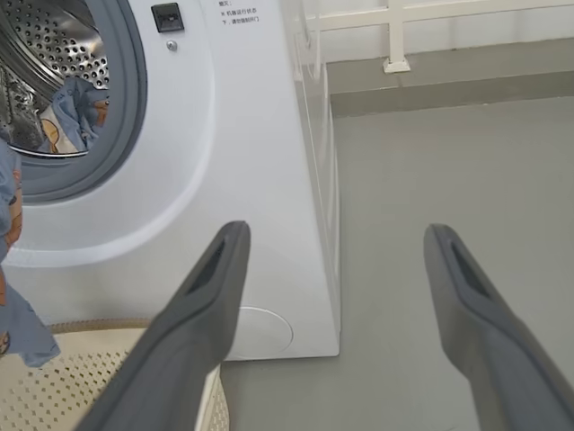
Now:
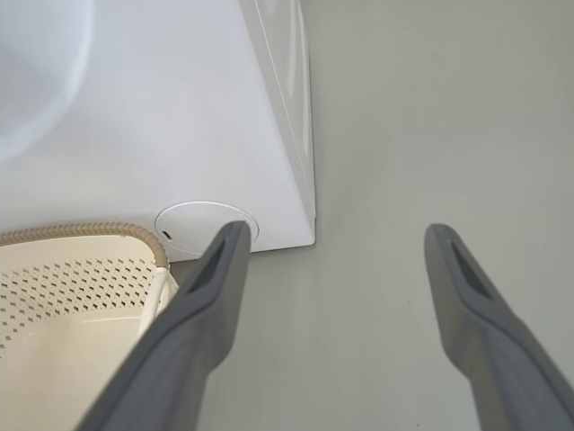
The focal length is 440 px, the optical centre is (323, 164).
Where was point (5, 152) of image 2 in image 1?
[108, 250]
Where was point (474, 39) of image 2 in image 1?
[482, 188]
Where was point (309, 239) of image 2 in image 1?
[334, 350]
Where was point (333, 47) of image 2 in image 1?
[361, 186]
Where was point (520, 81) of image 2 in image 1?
[522, 227]
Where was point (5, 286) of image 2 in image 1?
[67, 369]
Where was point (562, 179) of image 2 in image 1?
[559, 315]
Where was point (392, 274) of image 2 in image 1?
[407, 391]
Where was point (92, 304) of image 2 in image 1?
hidden
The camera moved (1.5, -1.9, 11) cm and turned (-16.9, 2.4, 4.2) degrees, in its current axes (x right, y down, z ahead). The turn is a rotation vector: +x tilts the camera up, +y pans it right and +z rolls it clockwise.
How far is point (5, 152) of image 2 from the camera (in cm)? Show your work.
Same point in image 1: (108, 250)
Lens distortion: too large to triangulate
Depth by eye ≈ 35.9 cm
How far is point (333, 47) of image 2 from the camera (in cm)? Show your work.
Same point in image 1: (361, 186)
Lens distortion: small
Corrected for the turn = (361, 186) rotated by (16.9, -2.4, -4.2) degrees = (340, 52)
Parallax in x = 340 − 333 = 7 px, too small to triangulate
Depth by eye ≈ 73.3 cm
